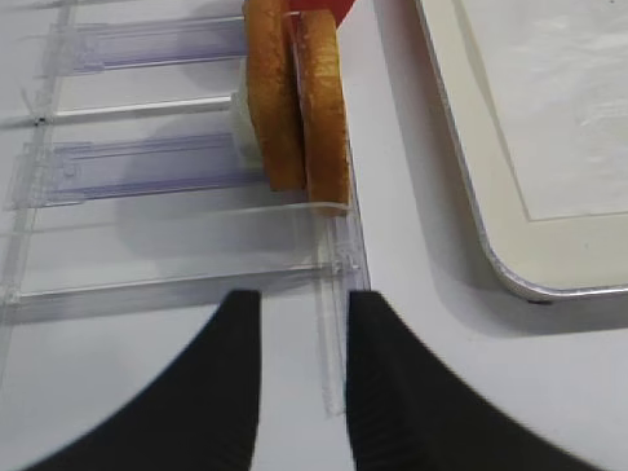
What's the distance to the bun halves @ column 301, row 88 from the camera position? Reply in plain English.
Its depth is about 25.4 cm.
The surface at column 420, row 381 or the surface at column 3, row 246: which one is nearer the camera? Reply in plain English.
The surface at column 420, row 381 sits closer.
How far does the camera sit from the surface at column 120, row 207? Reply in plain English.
Approximately 33.7 cm.
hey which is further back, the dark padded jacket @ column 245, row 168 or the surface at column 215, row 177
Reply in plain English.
I can't answer that: there isn't a dark padded jacket in the photo.
